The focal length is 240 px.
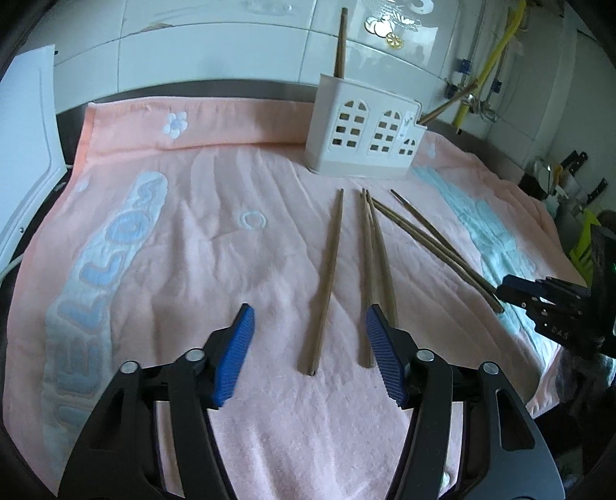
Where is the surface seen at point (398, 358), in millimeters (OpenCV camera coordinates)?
(32, 39, 74)

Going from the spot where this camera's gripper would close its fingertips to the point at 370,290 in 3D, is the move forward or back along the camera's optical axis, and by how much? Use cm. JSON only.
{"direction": "forward", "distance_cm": 6.5}

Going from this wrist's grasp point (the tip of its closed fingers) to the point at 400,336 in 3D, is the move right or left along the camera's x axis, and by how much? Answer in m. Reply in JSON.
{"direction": "right", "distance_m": 0.037}

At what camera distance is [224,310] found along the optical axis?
15.7cm

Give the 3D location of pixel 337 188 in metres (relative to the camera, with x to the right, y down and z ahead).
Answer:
(0.037, -0.081, 0.310)

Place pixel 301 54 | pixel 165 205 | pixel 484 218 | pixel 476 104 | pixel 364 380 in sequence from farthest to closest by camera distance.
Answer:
pixel 476 104 > pixel 484 218 > pixel 301 54 > pixel 165 205 > pixel 364 380

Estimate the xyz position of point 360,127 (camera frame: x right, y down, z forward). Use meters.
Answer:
(0.070, -0.167, 0.292)

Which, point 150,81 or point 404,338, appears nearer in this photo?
point 404,338

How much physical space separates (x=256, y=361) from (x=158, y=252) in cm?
12.9

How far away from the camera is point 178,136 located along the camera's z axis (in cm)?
31.0

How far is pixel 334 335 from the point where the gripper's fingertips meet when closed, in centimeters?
4.6

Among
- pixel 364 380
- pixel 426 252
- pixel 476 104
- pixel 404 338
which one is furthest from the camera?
pixel 476 104

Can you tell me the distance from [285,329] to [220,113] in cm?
33.6

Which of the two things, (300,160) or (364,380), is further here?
(300,160)

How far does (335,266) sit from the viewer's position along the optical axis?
20.8 cm

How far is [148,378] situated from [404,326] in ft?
0.59

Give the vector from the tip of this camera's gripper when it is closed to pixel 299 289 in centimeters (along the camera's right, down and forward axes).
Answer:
(-0.8, -0.3, 5.4)

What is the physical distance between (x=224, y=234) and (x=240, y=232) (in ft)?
0.05

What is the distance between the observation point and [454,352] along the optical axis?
6.45 inches

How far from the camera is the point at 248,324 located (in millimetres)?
108

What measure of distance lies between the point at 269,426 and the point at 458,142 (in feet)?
2.37

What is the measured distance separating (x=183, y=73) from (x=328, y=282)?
395 mm

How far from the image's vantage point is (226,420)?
0.10m

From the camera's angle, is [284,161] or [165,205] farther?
[284,161]

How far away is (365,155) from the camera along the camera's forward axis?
0.33 m

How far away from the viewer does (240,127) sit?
13.16 inches

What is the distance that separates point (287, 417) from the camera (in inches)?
4.54
